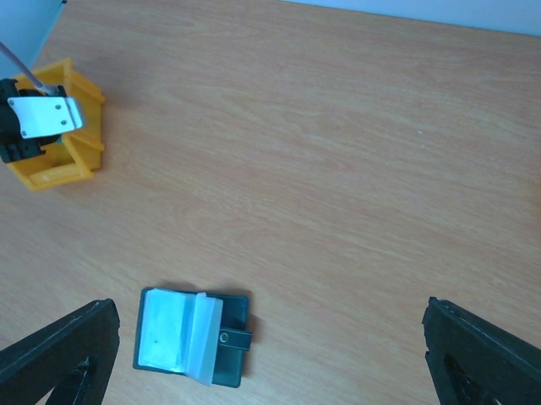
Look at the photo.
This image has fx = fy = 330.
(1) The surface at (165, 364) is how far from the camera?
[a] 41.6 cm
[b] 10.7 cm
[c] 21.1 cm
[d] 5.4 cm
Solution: [a]
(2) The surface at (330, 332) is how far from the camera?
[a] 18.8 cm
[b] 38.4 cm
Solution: [b]
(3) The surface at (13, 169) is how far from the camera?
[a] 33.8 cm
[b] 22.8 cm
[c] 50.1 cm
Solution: [c]
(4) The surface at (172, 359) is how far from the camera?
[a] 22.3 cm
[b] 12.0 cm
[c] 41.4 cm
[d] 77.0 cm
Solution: [c]
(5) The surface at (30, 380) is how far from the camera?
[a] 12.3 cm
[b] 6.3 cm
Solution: [b]
